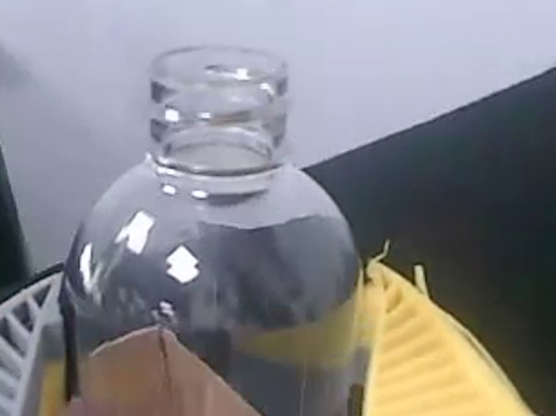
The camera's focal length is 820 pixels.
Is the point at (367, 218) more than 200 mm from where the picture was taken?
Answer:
yes
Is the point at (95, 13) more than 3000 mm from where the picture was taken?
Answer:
no
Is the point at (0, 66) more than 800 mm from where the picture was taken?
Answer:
yes
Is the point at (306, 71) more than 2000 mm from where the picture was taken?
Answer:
no
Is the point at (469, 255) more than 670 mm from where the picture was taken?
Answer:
no
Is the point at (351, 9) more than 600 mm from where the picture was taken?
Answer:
yes
